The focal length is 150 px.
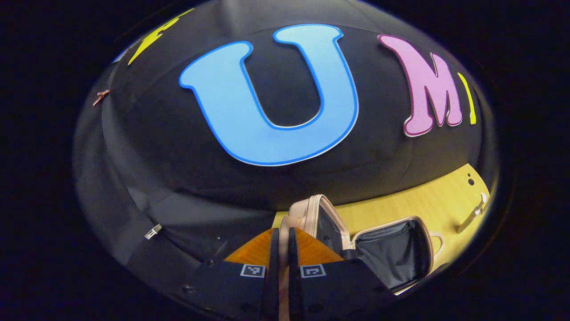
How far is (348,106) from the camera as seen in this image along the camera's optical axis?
238 millimetres

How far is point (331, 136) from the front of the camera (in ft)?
0.91

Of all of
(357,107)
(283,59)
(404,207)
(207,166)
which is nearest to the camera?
(283,59)

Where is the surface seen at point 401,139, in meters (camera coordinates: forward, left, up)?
(0.276, -0.290, 0.070)

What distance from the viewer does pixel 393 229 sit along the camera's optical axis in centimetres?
32.0

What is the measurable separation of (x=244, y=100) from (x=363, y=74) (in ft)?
0.78

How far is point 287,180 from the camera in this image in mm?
376

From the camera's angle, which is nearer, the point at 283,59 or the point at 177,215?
the point at 283,59

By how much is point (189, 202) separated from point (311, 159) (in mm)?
455

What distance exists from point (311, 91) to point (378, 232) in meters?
0.47

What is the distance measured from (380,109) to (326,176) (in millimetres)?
231

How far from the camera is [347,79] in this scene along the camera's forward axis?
20.5cm

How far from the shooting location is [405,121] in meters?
0.24

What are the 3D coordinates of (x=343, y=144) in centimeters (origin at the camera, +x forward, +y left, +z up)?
(29.6, -12.1, 4.8)

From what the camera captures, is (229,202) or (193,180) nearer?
(193,180)

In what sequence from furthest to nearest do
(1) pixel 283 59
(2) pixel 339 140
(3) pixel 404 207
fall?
(3) pixel 404 207
(2) pixel 339 140
(1) pixel 283 59

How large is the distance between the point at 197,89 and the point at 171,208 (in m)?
0.46

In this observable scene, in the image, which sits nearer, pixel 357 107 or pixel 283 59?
pixel 283 59

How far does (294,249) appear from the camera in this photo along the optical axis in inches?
3.24

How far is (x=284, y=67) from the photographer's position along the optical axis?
0.20 m

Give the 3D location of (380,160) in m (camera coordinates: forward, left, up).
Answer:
(0.323, -0.243, 0.008)

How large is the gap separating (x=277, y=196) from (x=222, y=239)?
36.9cm

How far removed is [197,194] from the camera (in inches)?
16.24
